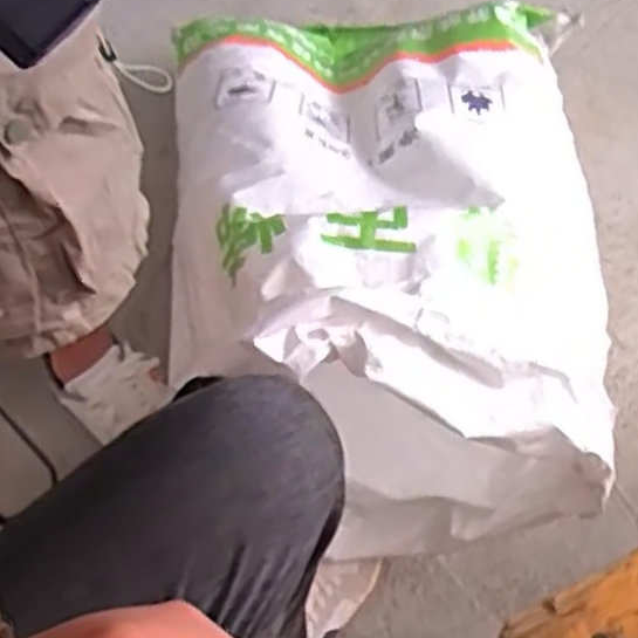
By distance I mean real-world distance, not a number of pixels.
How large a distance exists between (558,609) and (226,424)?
0.627 ft

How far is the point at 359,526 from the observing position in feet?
2.946

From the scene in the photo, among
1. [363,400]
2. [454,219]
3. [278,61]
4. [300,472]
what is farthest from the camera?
[278,61]

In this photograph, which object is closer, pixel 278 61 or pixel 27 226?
pixel 27 226

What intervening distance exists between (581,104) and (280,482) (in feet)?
2.953

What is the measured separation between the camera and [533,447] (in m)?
0.743

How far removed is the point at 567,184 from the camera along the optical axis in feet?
3.231

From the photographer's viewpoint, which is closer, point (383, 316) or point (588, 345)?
point (383, 316)

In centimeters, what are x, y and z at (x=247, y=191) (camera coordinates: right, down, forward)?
(-6.5, -11.9, 86.4)

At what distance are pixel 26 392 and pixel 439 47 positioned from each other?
2.051 feet

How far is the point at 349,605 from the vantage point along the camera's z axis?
2.979ft

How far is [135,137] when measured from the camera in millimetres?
676

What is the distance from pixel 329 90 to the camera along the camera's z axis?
3.685 ft

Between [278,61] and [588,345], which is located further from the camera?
[278,61]

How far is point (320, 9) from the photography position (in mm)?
1357

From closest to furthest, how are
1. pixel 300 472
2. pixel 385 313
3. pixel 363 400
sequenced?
pixel 300 472 < pixel 385 313 < pixel 363 400

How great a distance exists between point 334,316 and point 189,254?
0.856 feet

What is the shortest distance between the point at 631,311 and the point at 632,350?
51 mm

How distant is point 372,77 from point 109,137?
0.582 metres

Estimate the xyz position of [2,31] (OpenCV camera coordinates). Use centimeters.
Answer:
(-9.0, -8.2, 26.9)

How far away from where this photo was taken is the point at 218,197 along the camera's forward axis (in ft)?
2.911

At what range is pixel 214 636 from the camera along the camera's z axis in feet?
0.779

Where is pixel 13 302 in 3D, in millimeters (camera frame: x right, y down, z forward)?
(-201, -11, 627)
